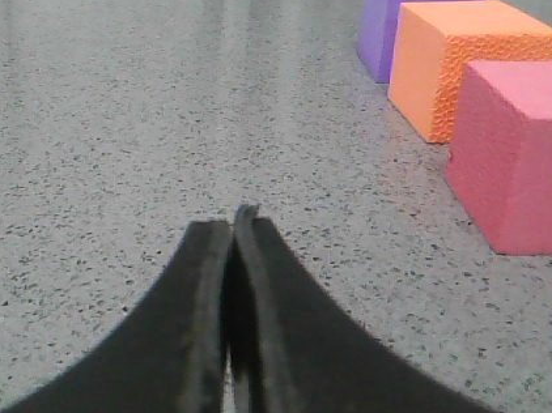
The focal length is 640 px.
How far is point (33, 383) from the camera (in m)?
0.194
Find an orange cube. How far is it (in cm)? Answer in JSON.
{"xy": [441, 34], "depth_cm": 31.9}
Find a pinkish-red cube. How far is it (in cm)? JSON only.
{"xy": [546, 169], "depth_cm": 23.5}
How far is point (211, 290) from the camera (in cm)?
9.1
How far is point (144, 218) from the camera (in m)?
0.268
